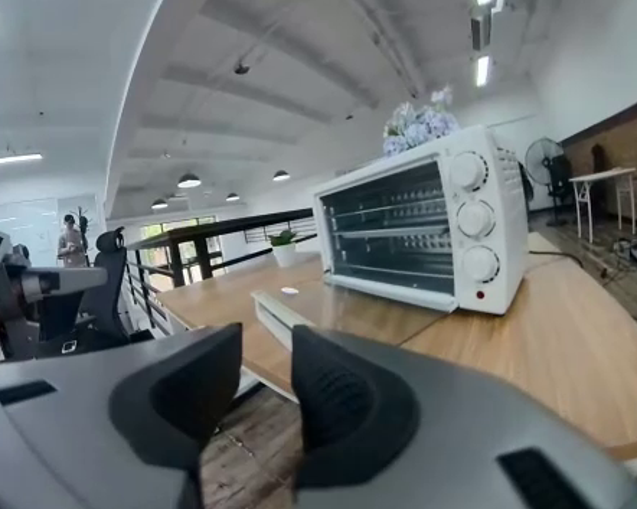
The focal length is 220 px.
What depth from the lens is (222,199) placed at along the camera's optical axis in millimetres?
7578

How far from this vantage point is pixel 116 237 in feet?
3.358

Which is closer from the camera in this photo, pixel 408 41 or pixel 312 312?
pixel 312 312

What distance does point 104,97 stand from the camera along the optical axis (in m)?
1.913

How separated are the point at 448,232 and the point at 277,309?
0.316 m

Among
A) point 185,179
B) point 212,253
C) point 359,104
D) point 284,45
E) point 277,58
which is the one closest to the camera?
point 284,45

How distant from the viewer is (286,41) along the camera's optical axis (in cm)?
240.8

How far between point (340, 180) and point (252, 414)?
133.2 centimetres

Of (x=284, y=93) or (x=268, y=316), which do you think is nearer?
(x=268, y=316)

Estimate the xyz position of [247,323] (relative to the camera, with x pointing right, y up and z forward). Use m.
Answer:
(-0.154, -0.160, 0.468)

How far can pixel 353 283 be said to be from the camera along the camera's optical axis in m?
0.528

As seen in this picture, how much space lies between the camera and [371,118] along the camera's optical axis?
5.657 m

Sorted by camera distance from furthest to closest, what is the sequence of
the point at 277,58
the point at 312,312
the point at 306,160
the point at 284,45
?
1. the point at 306,160
2. the point at 277,58
3. the point at 284,45
4. the point at 312,312

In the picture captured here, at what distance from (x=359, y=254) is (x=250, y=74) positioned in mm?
4346

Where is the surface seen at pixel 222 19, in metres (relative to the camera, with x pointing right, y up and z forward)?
(-1.013, 2.880, 1.556)

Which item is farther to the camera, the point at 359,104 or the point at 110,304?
the point at 359,104

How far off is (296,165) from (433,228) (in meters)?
7.235

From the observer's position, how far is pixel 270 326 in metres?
0.412

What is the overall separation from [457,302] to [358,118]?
6866 millimetres

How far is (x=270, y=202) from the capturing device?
7.662 meters

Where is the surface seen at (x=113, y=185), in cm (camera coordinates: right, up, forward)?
(-348.4, 109.9, 254.1)

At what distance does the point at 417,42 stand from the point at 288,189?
554.0cm

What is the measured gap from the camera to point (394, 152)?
36.4cm
